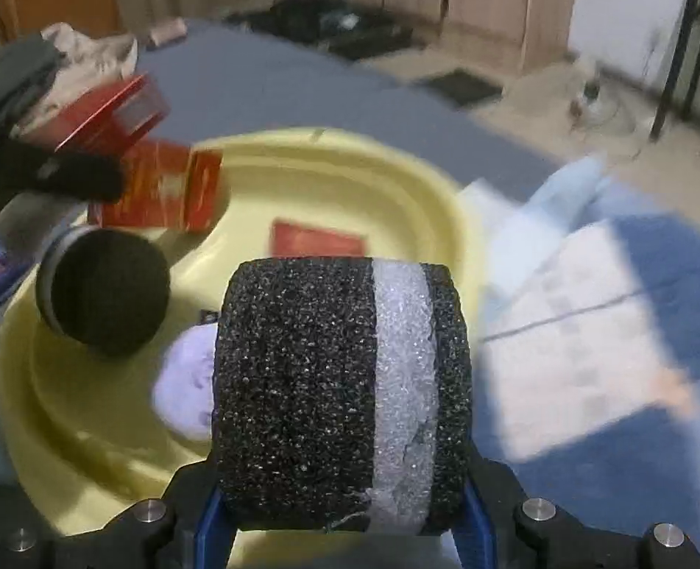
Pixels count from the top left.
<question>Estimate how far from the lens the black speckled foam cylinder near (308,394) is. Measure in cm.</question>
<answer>Approx. 8.7 cm</answer>
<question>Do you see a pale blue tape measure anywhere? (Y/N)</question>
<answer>N</answer>
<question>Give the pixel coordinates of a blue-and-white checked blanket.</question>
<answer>(668,320)</answer>
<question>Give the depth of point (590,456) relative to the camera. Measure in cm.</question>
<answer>Approx. 22.3 cm</answer>
